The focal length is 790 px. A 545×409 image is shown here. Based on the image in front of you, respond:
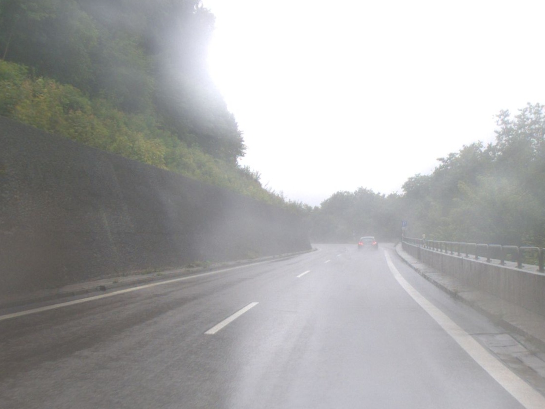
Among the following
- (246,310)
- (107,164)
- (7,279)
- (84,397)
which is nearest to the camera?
(84,397)

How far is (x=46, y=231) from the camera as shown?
22.1m

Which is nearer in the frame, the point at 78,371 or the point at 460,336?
the point at 78,371

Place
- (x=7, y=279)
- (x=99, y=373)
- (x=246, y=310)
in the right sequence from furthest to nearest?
(x=7, y=279), (x=246, y=310), (x=99, y=373)

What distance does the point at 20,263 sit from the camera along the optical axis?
19693 mm

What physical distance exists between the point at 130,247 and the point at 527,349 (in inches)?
811

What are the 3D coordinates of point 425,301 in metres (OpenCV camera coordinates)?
(3.67, 2.21, 18.72)

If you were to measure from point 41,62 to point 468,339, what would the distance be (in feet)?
229

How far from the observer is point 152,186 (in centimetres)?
3534

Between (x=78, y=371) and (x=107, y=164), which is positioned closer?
(x=78, y=371)

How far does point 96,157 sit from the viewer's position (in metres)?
29.0

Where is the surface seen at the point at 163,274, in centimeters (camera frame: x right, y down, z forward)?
(-396, 247, 2950)

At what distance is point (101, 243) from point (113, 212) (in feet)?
10.2

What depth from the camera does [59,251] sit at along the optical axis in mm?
22426

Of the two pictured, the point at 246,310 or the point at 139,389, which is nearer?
the point at 139,389

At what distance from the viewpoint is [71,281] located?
73.6 feet

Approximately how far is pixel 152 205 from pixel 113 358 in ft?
80.9

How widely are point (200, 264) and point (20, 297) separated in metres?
20.4

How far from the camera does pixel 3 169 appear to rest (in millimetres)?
20827

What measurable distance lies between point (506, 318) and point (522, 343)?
8.27 ft

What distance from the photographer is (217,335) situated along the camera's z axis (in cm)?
1258

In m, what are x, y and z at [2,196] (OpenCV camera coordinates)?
(-6.56, -0.17, 20.07)

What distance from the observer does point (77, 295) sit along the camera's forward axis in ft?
67.1
